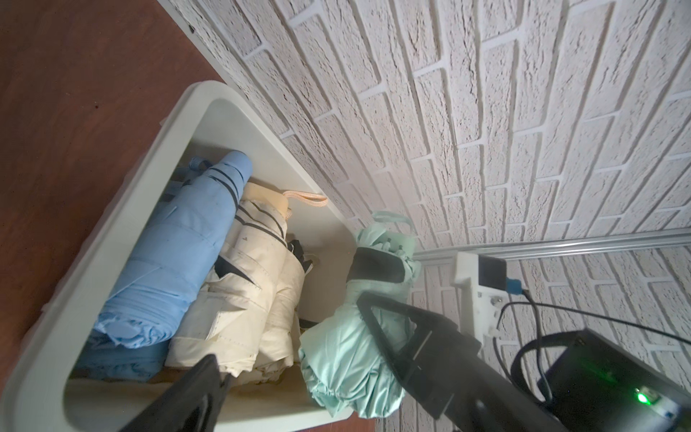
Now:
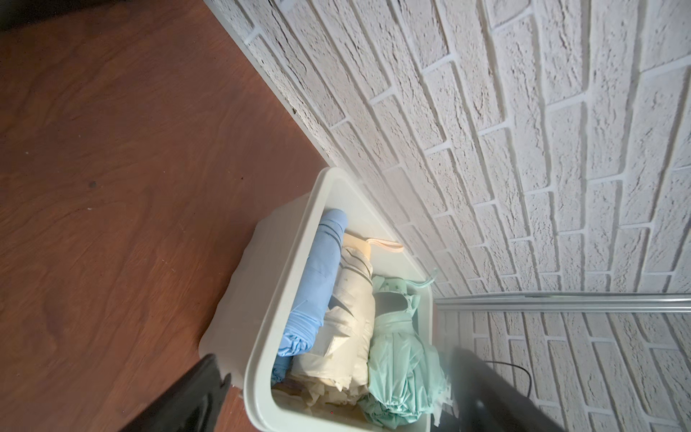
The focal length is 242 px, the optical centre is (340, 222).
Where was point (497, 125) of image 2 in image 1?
[433, 64]
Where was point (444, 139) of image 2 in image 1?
[379, 81]
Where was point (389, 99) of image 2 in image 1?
[313, 21]
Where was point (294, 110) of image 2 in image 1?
[191, 28]
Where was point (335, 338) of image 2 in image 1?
[220, 314]
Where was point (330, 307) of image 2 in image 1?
[220, 274]
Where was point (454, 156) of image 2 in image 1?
[390, 102]
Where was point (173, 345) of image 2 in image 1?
out of view
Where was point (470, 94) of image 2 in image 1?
[405, 21]
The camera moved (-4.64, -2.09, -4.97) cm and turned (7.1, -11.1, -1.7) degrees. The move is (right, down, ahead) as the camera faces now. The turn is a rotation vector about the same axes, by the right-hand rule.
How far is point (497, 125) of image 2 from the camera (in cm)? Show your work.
Match in image 1: (433, 64)
Lens distortion: small, but non-square pixels can throw off triangulation
Depth by eye ~ 40.5 cm
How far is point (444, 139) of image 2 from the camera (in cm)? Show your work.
Match in image 1: (379, 81)
Lens distortion: small, but non-square pixels can throw off triangulation
Depth by eye ~ 44.7 cm
